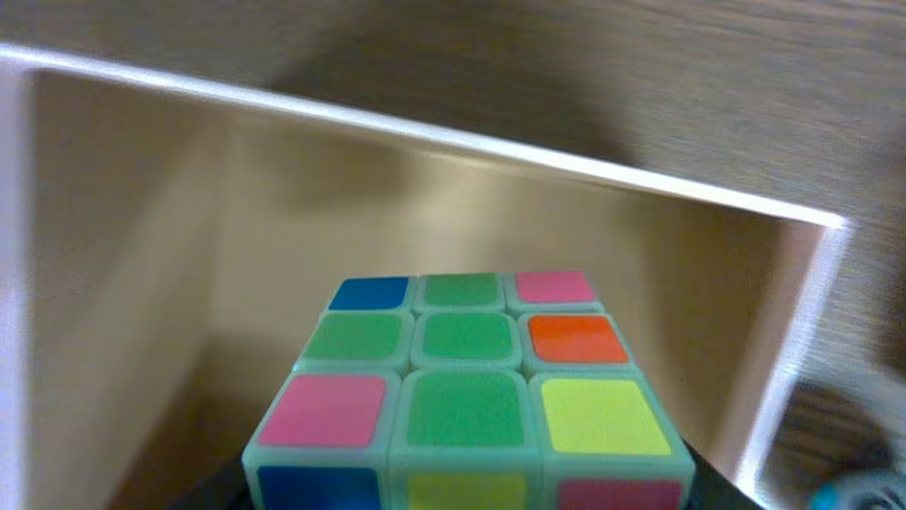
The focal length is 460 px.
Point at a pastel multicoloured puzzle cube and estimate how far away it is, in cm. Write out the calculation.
Location: (463, 339)
Edge pixels: (414, 340), (520, 340)
Span in pixels = 520 − 414 = 106 px
Physical span ≈ 1.8 cm
Depth = focal length × physical span / span in pixels = 460 × 1.8 / 106 = 7.8 cm
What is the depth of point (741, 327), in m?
0.196
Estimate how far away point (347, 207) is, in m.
0.202
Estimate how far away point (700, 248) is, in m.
0.193
